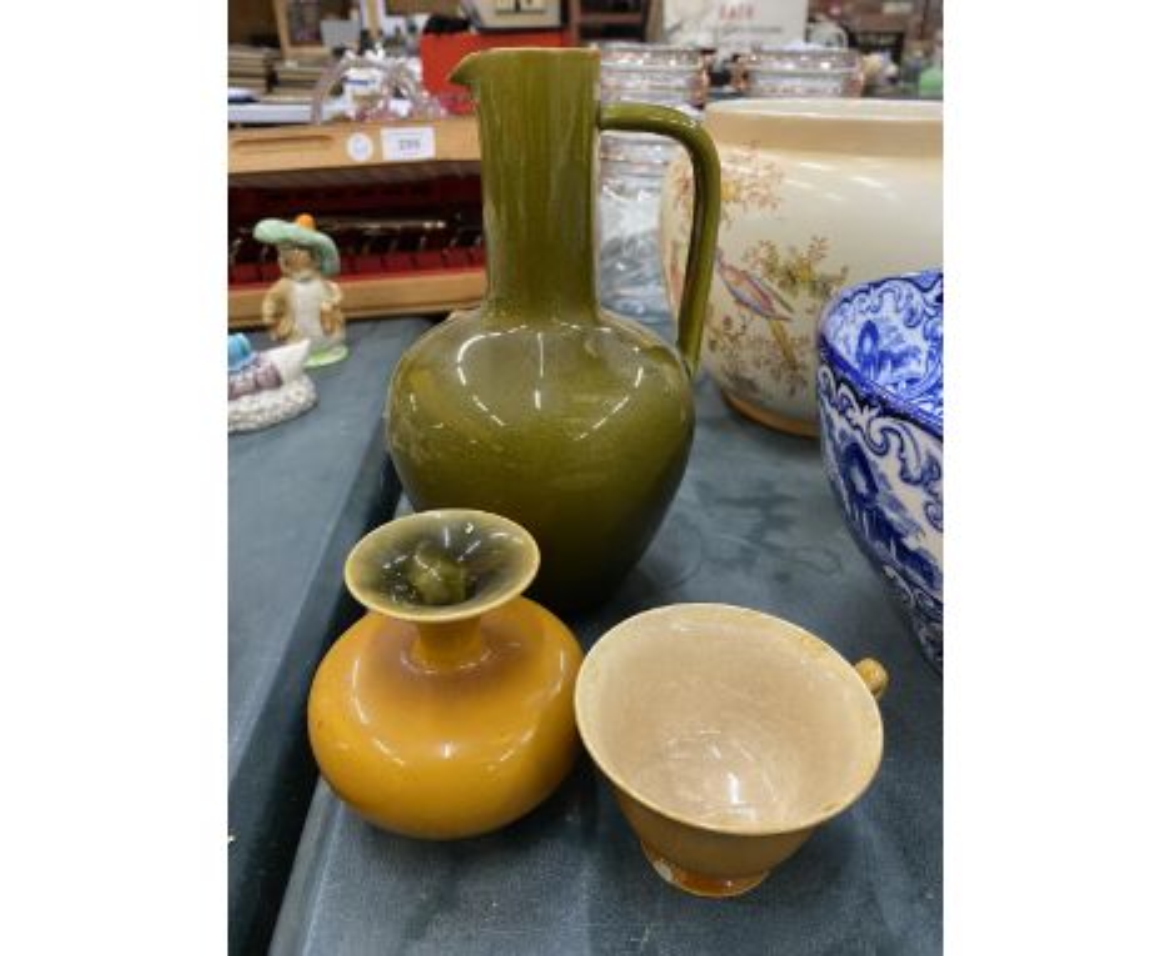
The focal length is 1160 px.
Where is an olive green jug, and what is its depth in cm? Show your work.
Location: (551, 341)
Edges: (551, 601), (561, 51)
Size in the image = √((561 - 551)² + (601 - 51)²) = 550 px
True size ≈ 23.2 cm
Depth = focal length × true size / size in the image = 1160 × 23.2 / 550 = 48.9 cm
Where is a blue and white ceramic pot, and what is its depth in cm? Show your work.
Location: (889, 431)
Edges: (874, 286), (939, 666)
Size in the image = √((939 - 874)² + (666 - 286)²) = 386 px
True size ≈ 15.3 cm
Depth = focal length × true size / size in the image = 1160 × 15.3 / 386 = 46.0 cm
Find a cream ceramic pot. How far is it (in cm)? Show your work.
Location: (804, 233)
Edges: (721, 389), (876, 101)
Size in the image = √((876 - 721)² + (389 - 101)²) = 327 px
True size ≈ 17.4 cm
Depth = focal length × true size / size in the image = 1160 × 17.4 / 327 = 61.7 cm
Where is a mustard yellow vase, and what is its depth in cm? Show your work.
Location: (446, 681)
Edges: (436, 837), (456, 511)
Size in the image = √((456 - 436)² + (837 - 511)²) = 327 px
True size ≈ 11.8 cm
Depth = focal length × true size / size in the image = 1160 × 11.8 / 327 = 41.9 cm
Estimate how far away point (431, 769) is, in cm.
40.4
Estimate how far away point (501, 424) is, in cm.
47.6
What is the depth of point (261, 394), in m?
0.797
